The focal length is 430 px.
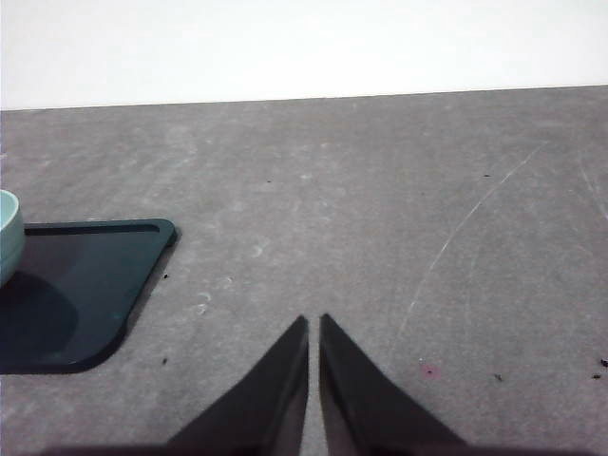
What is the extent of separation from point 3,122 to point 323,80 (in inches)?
19.86

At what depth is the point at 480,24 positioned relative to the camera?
61.0 centimetres

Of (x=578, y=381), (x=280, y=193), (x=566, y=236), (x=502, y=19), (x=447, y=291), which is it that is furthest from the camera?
(x=502, y=19)

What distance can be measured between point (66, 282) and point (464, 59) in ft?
1.94

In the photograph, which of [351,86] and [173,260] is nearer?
[173,260]

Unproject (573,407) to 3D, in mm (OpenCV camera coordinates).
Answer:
(134, 93, 220)

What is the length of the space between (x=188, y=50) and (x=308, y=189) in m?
0.37

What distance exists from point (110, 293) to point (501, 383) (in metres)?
0.26

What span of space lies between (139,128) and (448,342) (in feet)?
1.71

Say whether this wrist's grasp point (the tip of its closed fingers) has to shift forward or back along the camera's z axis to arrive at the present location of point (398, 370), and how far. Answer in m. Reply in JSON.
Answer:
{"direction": "forward", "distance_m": 0.122}

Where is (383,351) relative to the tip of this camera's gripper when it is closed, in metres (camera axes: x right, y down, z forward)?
(0.042, 0.045, 0.134)

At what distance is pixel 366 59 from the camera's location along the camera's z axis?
0.65 m

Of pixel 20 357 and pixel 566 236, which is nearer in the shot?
pixel 20 357

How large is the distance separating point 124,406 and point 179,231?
172 millimetres

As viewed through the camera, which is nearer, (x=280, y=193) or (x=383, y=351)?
(x=383, y=351)

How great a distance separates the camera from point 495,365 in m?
0.24

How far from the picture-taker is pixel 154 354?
265 millimetres

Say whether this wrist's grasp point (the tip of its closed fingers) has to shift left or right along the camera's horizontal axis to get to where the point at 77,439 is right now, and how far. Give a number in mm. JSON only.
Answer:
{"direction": "left", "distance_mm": 122}

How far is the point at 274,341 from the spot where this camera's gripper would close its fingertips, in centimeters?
15.3

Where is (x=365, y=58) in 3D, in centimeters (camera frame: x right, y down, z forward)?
(8.0, -25.3, 64.5)

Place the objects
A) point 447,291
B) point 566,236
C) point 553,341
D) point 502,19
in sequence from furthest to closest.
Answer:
point 502,19
point 566,236
point 447,291
point 553,341

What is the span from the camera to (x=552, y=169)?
0.43 m

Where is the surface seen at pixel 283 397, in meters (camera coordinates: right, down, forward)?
(-0.005, 0.032, 0.080)

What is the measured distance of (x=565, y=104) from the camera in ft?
1.92

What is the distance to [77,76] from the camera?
2.252ft

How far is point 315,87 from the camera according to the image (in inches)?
26.46

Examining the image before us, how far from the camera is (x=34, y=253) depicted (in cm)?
36.1
